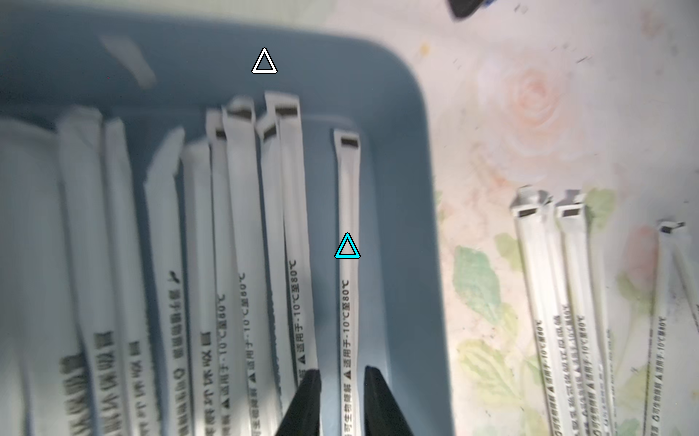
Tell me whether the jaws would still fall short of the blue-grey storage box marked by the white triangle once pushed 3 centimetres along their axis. yes
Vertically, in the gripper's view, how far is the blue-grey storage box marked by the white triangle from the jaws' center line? up by 10.1 centimetres
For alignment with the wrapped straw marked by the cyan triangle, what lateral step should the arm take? right by 0.3 centimetres
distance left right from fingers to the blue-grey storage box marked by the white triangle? left by 2.9 centimetres
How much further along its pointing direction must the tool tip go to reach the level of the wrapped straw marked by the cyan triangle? 4.9 centimetres
